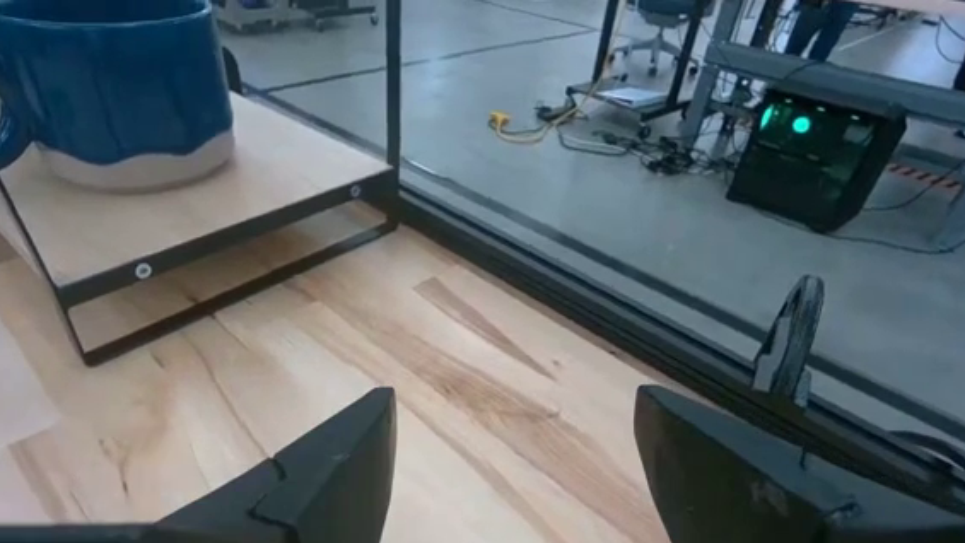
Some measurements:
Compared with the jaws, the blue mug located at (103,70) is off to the left.
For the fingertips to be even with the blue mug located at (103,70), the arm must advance 7.7 in.
